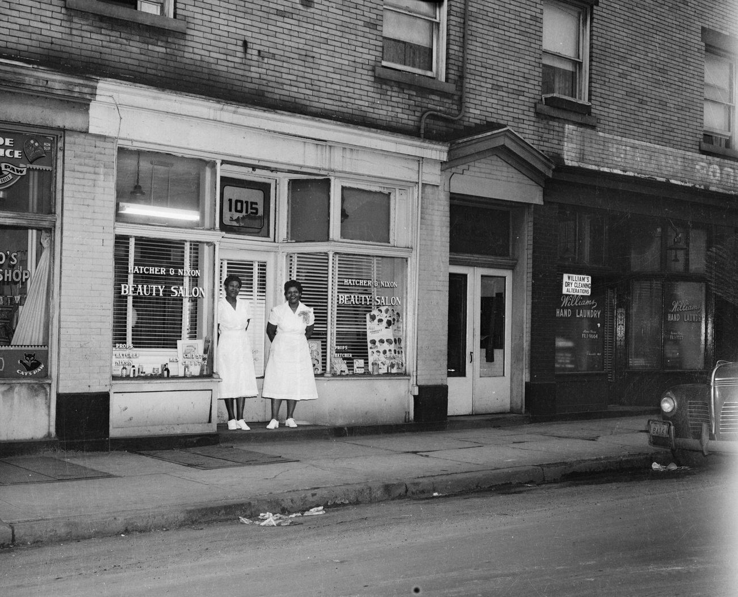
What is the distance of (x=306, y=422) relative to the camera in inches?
494

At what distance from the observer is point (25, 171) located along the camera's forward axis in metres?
10.1

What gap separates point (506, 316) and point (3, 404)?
7854 mm

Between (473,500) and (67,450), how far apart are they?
15.0ft

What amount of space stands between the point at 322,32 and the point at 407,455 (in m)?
5.75

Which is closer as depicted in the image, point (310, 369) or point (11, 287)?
point (11, 287)

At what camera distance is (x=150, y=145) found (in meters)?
10.8

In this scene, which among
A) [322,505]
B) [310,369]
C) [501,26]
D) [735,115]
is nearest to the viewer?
[322,505]

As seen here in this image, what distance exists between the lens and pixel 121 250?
1073cm

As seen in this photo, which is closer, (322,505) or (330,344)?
(322,505)

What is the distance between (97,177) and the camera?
409 inches

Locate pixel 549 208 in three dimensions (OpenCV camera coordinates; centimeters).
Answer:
(291, -146, 1490)

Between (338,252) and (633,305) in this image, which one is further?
(633,305)

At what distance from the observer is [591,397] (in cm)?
1548

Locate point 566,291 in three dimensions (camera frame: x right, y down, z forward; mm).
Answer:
(3262, -112, 15211)

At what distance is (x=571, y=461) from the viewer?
10344mm

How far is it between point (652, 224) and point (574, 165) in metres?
2.59

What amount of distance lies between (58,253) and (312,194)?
148 inches

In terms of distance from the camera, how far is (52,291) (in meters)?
10.2

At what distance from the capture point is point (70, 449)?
10.2 m

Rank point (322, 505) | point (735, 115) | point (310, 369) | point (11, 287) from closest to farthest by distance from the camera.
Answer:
point (322, 505) < point (11, 287) < point (310, 369) < point (735, 115)

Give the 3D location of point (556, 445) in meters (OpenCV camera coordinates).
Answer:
(2.39, 1.88, 11.80)

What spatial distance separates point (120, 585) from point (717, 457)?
719 centimetres
